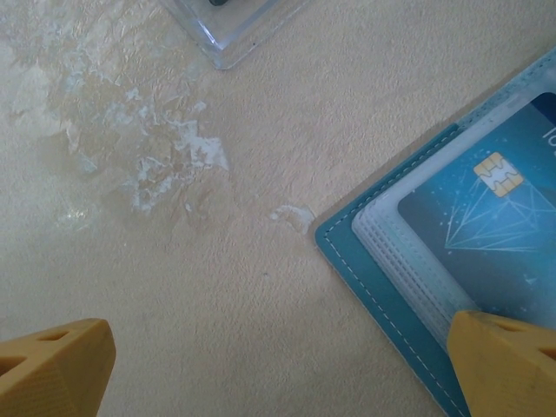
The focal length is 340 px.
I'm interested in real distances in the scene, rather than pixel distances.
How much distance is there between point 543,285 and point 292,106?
94mm

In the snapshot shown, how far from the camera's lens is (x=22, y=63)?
0.157 m

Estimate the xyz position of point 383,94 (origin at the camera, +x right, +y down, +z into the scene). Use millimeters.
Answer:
(38, -39, 118)

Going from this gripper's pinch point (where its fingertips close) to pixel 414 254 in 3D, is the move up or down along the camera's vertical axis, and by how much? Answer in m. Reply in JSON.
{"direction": "up", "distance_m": 0.020}

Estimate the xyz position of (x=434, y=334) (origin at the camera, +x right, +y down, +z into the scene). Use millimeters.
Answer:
(47, 38, 99)

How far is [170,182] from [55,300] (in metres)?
0.068

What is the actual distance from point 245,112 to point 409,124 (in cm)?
5.9

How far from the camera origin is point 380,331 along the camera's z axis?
0.353 feet

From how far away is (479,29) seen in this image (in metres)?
0.114

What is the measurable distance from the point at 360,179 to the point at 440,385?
0.067 metres

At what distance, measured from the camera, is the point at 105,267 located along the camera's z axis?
0.434ft

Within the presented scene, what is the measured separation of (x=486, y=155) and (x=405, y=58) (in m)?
0.045

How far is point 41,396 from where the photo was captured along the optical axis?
68 mm

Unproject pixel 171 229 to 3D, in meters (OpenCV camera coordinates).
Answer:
(-0.039, 0.009, 0.128)

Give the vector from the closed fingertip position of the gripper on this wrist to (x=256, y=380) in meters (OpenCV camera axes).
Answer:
(-0.007, 0.025, 0.020)

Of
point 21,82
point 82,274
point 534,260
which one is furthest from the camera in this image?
point 21,82

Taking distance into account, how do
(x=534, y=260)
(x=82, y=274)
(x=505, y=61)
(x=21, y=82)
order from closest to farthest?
(x=534, y=260) < (x=505, y=61) < (x=82, y=274) < (x=21, y=82)

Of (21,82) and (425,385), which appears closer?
(425,385)

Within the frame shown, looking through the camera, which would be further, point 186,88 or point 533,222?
point 186,88

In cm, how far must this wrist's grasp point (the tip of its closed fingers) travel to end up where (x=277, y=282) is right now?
2.5

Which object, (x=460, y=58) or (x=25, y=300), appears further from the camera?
(x=25, y=300)

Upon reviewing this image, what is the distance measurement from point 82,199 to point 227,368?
8.9cm

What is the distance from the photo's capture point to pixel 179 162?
132mm

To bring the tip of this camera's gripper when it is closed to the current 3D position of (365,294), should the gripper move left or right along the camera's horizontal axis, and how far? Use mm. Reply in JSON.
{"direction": "right", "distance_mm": 28}

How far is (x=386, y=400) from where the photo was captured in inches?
4.12

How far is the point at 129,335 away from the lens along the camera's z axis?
0.126 meters

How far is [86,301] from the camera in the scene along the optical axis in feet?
0.433
